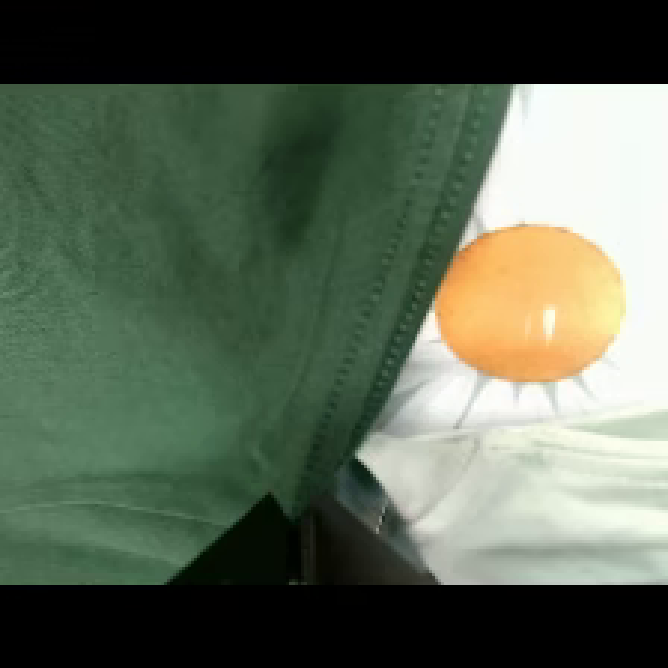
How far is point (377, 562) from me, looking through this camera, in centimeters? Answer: 14.0
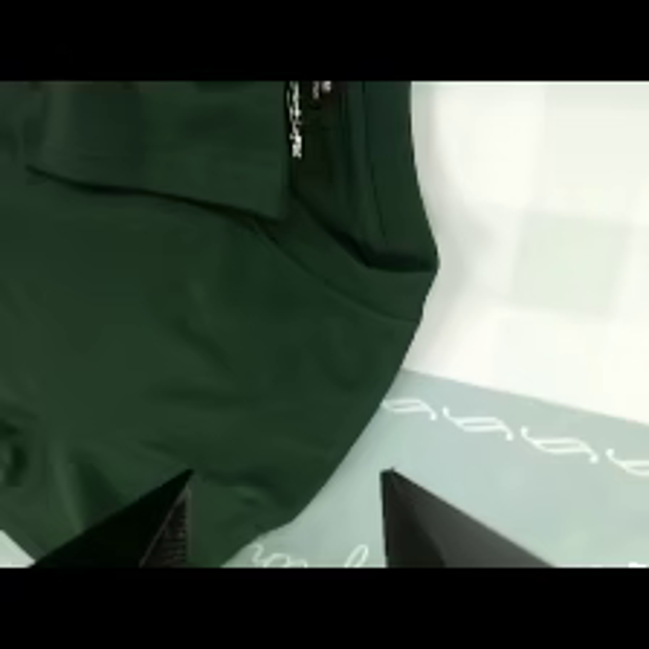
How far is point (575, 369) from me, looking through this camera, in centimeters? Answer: 28.6
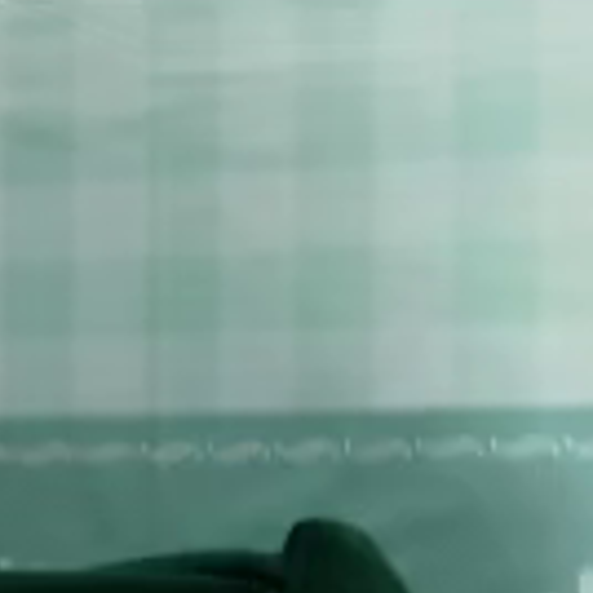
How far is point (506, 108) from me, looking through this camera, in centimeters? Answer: 51.4
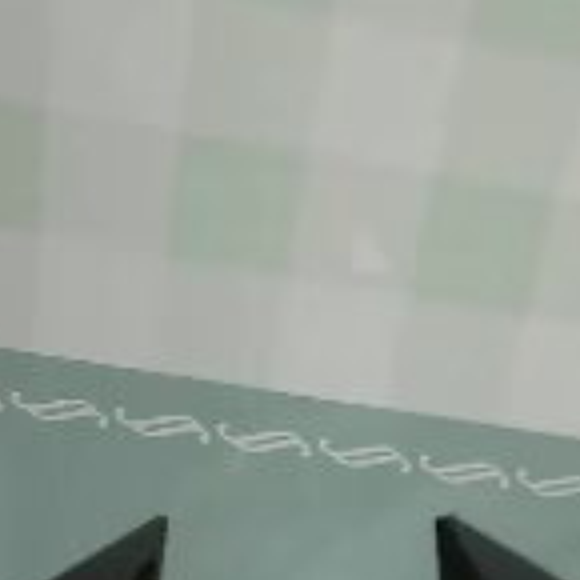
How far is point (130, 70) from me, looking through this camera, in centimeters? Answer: 28.8
